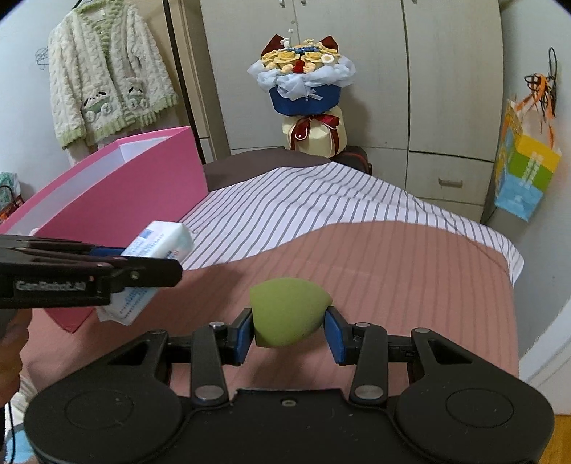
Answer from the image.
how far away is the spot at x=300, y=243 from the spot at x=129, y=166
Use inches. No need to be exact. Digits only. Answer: 8
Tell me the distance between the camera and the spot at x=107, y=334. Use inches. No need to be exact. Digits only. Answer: 8
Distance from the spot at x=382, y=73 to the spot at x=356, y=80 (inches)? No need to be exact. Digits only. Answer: 4
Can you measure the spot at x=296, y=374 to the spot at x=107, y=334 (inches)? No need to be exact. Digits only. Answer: 7
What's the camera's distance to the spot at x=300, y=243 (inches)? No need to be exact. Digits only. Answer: 11
